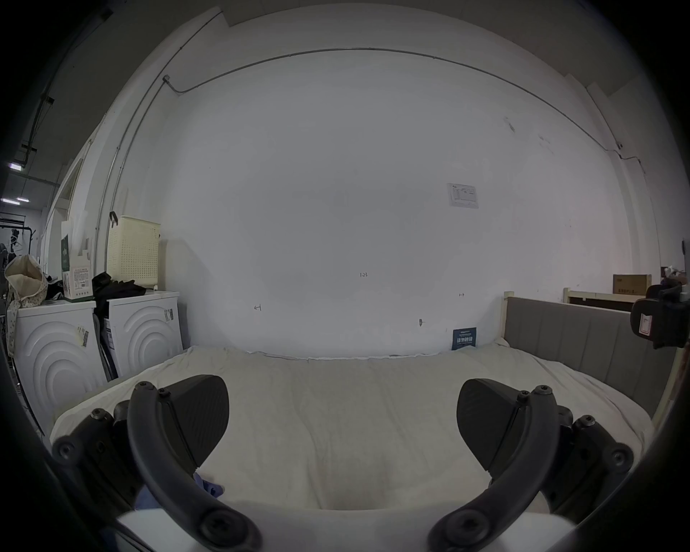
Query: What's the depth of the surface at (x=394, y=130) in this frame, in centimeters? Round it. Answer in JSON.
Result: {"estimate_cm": 114}
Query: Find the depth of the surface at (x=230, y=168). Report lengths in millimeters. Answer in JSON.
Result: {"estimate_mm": 1186}
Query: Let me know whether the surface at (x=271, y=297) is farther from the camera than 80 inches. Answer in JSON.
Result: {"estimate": false}
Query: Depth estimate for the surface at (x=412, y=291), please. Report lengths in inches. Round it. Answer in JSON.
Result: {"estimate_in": 45}
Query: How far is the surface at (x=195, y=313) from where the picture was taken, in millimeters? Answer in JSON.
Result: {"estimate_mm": 1203}
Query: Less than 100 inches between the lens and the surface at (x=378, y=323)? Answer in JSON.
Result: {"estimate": true}
